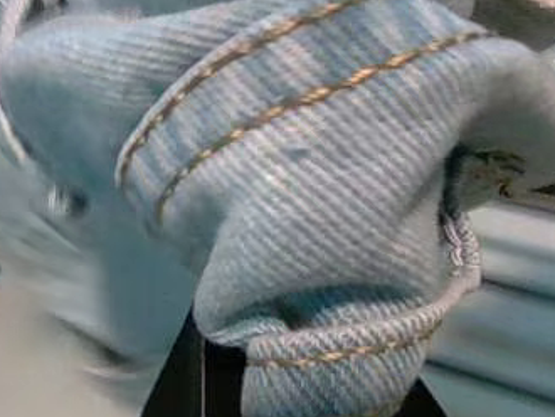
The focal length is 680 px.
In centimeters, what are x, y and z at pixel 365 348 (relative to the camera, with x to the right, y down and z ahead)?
(0.8, 1.2, 6.2)

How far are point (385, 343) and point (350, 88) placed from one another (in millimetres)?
23

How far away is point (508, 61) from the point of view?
0.06 metres

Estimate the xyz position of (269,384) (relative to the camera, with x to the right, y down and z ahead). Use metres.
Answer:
(-0.001, 0.016, 0.063)

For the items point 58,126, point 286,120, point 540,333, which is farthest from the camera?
point 540,333

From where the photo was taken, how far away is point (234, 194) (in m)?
0.06

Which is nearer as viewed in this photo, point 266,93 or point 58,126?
point 266,93

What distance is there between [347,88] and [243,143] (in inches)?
0.41

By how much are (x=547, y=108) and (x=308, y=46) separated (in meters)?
0.03

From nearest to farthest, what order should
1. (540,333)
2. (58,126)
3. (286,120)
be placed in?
1. (286,120)
2. (58,126)
3. (540,333)

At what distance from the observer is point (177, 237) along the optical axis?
0.07m

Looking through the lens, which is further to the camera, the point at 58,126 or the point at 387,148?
the point at 58,126

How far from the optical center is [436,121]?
0.06 meters

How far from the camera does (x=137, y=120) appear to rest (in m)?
0.07

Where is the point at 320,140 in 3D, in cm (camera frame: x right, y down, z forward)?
(0.4, -0.6, 6.1)

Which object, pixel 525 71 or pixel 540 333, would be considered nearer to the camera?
pixel 525 71

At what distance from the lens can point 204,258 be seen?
69mm

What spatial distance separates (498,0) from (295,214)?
0.04 m

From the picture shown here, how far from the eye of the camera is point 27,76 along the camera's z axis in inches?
3.30

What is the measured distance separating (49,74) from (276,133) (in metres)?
0.04

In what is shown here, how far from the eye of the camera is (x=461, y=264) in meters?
0.07

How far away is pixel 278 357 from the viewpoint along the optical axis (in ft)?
0.20
